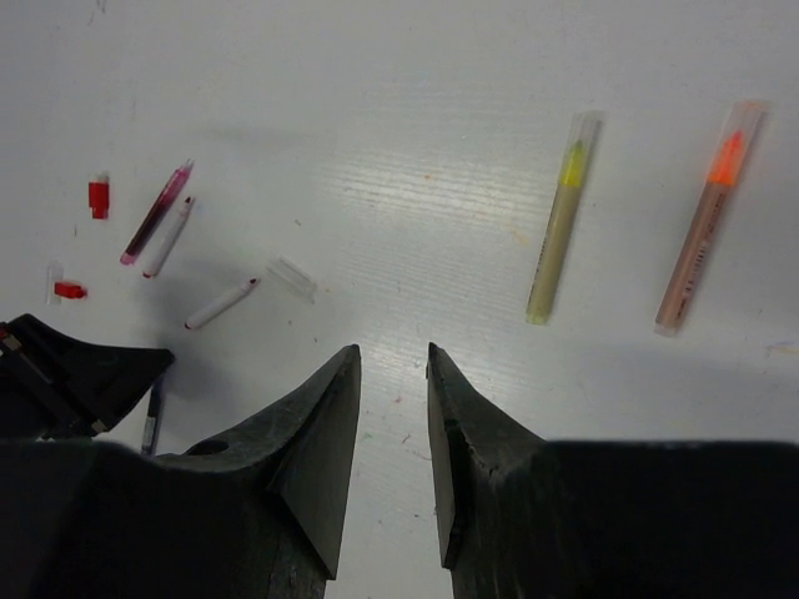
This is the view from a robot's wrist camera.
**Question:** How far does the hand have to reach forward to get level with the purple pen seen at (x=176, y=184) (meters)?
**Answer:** 0.252 metres.

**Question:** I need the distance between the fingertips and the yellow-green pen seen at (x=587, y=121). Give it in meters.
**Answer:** 0.198 metres.

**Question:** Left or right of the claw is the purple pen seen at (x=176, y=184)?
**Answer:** Left.

